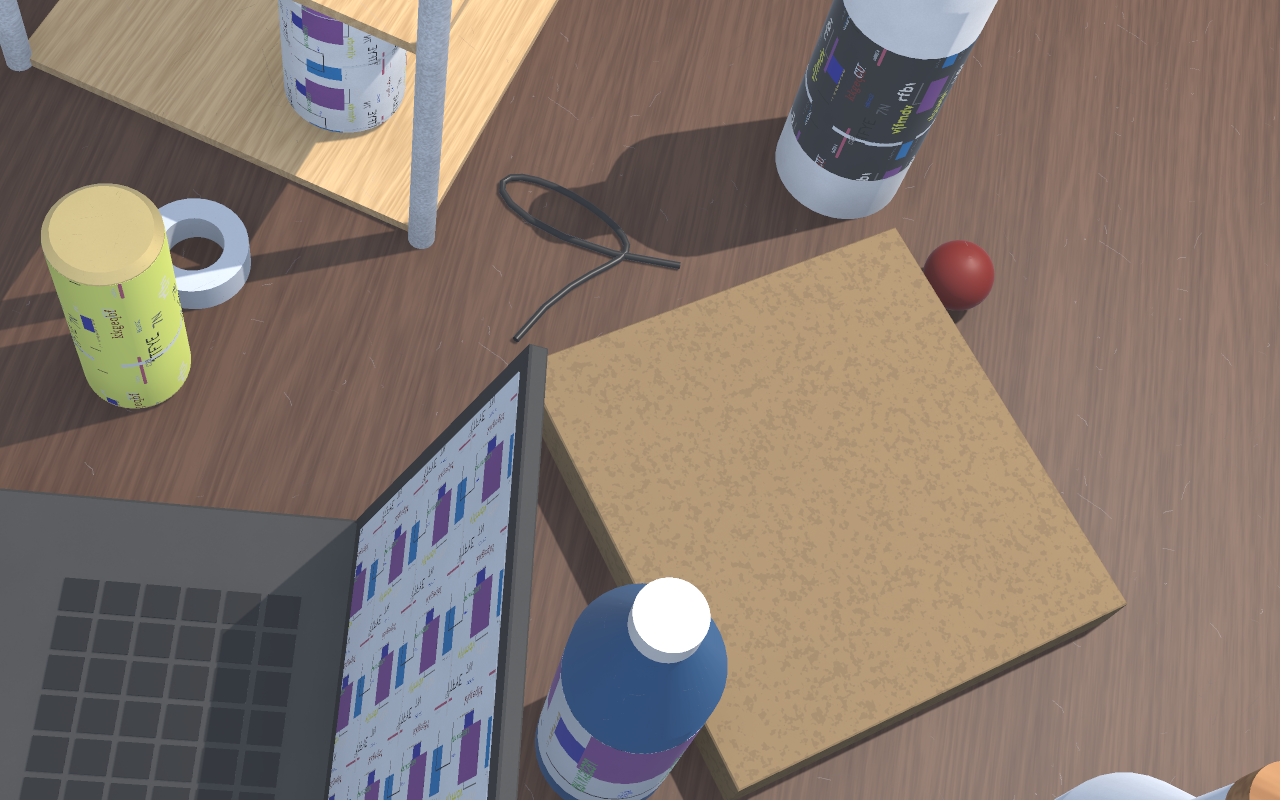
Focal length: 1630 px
(1) Which is at a greater distance from the camera, the can located at (118, 293) or the surface at (301, 77)? Answer in a sentence.
Solution: Of the can located at (118, 293) and the surface at (301, 77), the camera is farther from the surface at (301, 77).
(2) If you measured straight from the ball located at (960, 274) to the can located at (118, 293) with a ruler, what would you get? Answer in a sentence.
Solution: From the ball located at (960, 274) to the can located at (118, 293) it is 0.445 m.
(3) Roughly how far is the surface at (755, 310) from the surface at (52, 321) in the actual scene? Answer in a sentence.
Solution: The 3D distance between the surface at (755, 310) and the surface at (52, 321) comes to 0.368 m.
(4) Report the depth value at the box located at (823, 501). Answer in a sentence.
Solution: Along the camera's viewing axis, the box located at (823, 501) is 0.835 m out.
(5) what's the real distance the surface at (301, 77) to the box located at (823, 501)
Answer in a sentence.
Solution: Taking depth into account, the surface at (301, 77) and the box located at (823, 501) are 0.358 m apart.
